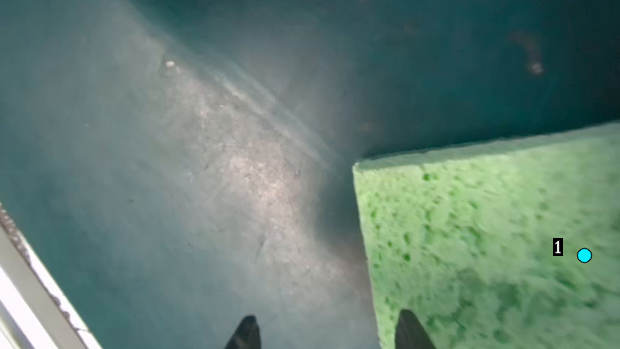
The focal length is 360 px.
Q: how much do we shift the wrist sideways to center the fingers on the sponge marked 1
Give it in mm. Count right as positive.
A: 75
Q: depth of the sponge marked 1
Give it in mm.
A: 102
